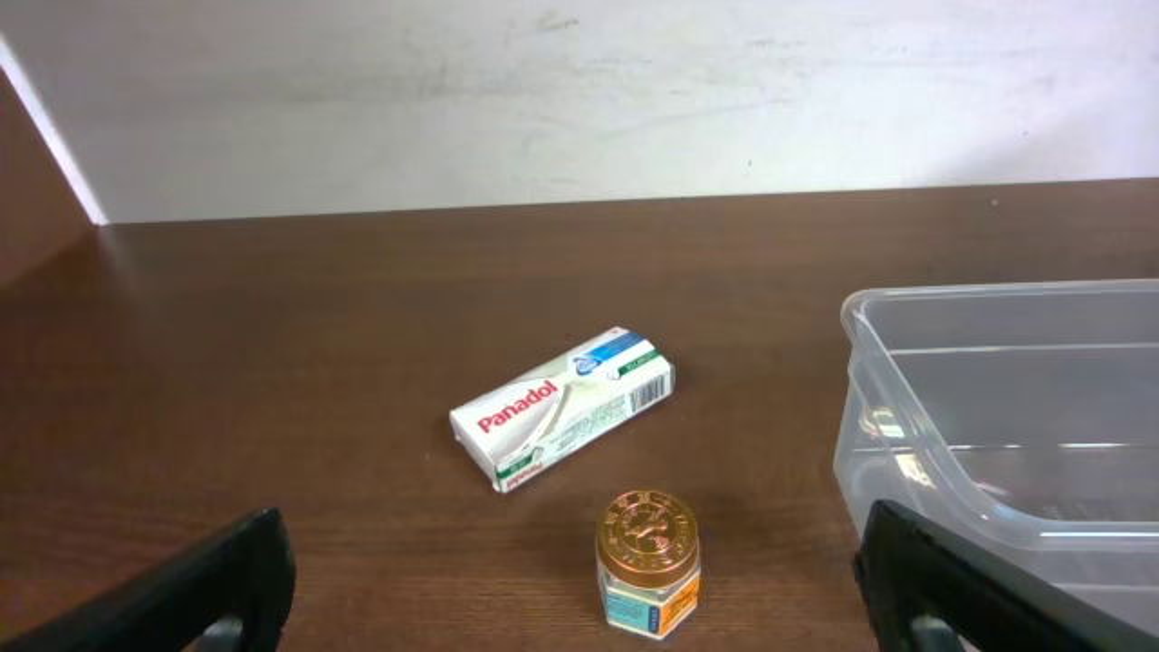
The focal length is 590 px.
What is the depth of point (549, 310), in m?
0.454
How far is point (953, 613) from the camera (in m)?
0.073
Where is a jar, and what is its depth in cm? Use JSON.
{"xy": [645, 533], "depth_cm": 22.4}
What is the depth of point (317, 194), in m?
0.624
